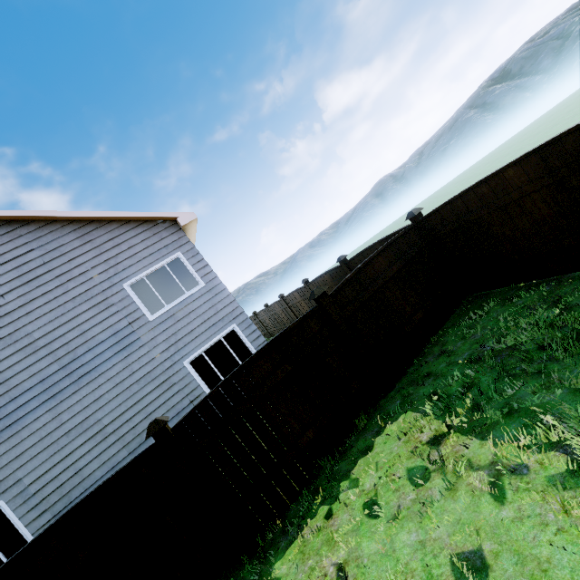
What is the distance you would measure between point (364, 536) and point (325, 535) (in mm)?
567

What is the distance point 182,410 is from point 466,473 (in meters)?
7.81

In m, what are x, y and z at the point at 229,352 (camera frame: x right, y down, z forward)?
(-1.99, 2.05, 9.56)

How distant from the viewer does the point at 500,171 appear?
4625 millimetres

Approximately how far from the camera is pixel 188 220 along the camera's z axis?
9680mm

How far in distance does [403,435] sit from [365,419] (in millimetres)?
964

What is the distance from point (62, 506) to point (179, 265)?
699 centimetres

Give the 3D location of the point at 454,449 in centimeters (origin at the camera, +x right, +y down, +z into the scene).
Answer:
(188, 182, 331)

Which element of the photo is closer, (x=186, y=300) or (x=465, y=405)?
(x=465, y=405)

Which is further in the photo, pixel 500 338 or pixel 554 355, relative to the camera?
pixel 500 338

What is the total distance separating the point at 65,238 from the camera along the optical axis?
8594 mm

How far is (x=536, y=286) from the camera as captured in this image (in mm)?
5012

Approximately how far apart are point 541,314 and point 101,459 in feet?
34.0

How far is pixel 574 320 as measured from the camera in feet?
12.5

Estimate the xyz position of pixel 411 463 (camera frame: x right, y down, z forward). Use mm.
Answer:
(1482, 2110, 3525)

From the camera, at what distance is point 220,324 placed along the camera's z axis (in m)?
9.59

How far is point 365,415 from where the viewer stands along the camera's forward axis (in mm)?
4891

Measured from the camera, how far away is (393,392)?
5051 millimetres

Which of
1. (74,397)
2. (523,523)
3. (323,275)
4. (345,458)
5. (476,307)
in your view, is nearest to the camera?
(523,523)

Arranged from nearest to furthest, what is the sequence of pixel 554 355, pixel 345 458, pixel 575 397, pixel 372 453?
pixel 575 397, pixel 554 355, pixel 372 453, pixel 345 458

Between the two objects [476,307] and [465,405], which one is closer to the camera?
[465,405]

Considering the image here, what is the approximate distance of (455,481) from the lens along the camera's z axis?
2.98 metres

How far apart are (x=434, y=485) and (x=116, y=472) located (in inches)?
148
